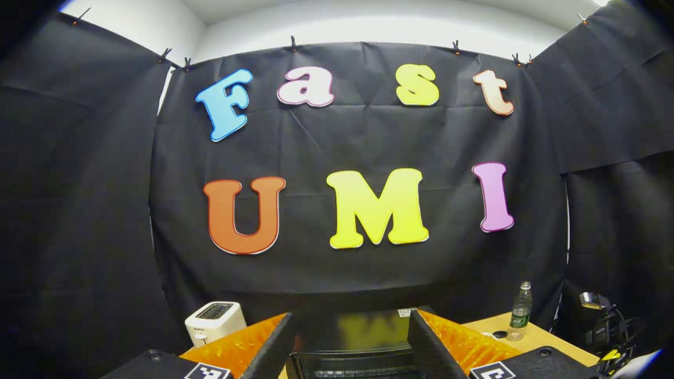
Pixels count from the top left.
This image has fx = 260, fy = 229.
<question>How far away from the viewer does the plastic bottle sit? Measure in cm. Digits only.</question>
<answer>44.8</answer>
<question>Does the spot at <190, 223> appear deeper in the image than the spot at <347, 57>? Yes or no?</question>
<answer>No</answer>
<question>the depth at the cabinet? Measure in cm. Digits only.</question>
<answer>No cabinet in view</answer>
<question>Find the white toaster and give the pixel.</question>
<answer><215, 321></answer>
